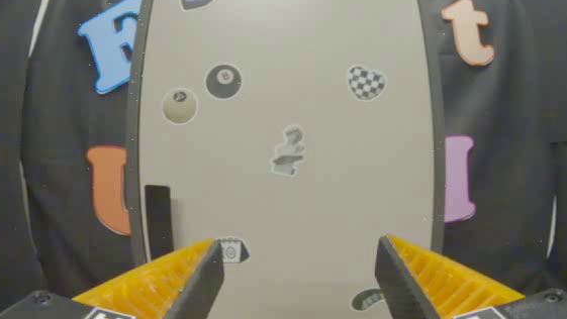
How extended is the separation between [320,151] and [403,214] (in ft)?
0.446

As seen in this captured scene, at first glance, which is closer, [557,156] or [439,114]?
[439,114]

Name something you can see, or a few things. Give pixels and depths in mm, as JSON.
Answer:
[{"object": "shoe cabinet door", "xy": [288, 220], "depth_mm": 378}, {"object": "black billiard-ball sticker", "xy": [223, 82], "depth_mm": 373}]

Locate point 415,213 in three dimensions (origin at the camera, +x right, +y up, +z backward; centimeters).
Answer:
(16.1, -8.1, -37.4)

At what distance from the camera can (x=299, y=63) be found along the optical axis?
0.371 metres

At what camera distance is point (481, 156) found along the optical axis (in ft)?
3.396

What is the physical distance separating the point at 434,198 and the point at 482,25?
1.055m

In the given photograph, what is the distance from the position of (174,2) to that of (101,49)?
824 mm

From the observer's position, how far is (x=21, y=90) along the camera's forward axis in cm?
88.3

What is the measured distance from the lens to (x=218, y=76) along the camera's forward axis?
372mm

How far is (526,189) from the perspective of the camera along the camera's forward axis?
89.5 centimetres

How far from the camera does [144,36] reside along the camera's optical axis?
1.211ft

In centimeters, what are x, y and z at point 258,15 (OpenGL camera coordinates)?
(-3.3, 20.4, -36.8)

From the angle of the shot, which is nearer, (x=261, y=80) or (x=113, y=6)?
(x=261, y=80)

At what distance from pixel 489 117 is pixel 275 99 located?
100.0 cm

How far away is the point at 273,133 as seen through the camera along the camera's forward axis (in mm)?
375

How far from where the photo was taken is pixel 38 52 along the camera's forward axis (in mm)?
915

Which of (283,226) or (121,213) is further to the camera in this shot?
(121,213)
